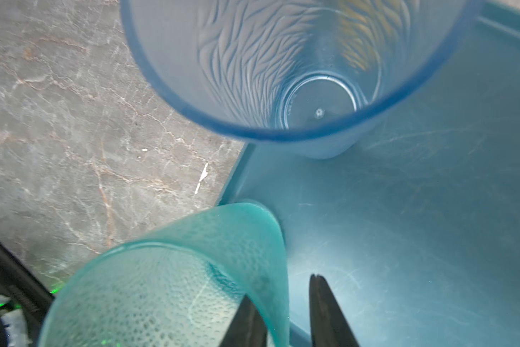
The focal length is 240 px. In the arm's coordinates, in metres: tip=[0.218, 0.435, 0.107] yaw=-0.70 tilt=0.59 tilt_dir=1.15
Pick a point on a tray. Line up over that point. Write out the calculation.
Tray: at (464, 228)
Where the gripper would land: (284, 288)
Error right in the picture ≈ 0.110 m
Error up in the picture ≈ 0.008 m
Picture right, in the arm's axes = (cos(yaw), sin(yaw)) = (cos(-0.70), sin(-0.70)) = (0.765, -0.644)
Picture up, in the arm's axes = (-sin(yaw), cos(yaw)) = (0.644, 0.765)
Move = error right * picture right + error up * picture up = 0.110 * (0.765, -0.644) + 0.008 * (0.644, 0.765) = (0.089, -0.065) m
New position = tip + move = (0.218, 0.435) + (0.089, -0.065) = (0.307, 0.370) m
Distance to move = sqrt(0.089^2 + (-0.065)^2) = 0.110 m
Lined up already (within 0.02 m)? 0.110 >= 0.02, so no
